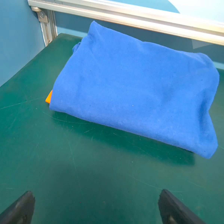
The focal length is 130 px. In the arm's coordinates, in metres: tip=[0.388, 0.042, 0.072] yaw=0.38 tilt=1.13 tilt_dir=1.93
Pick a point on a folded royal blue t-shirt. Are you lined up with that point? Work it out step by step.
Folded royal blue t-shirt: at (132, 87)
Where the gripper would land if lowered straight down: (92, 203)
Offset right in the image ≈ 0.059 m
Offset up in the image ≈ 0.140 m
Image right, in the arm's axes = (cos(yaw), sin(yaw)) = (cos(0.38), sin(0.38)) = (0.929, 0.371)
Image up, in the arm's axes = (-sin(yaw), cos(yaw)) = (-0.371, 0.929)
Move = offset right × image right + offset up × image up = 0.059 × (0.929, 0.371) + 0.140 × (-0.371, 0.929) = (0.003, 0.152) m
Target = tip + move = (0.388, 0.042) + (0.003, 0.152) = (0.391, 0.194) m
Distance to move = √(0.003² + 0.152²) = 0.152 m
Lined up (within 0.02 m)? 0.152 ≥ 0.02, so no
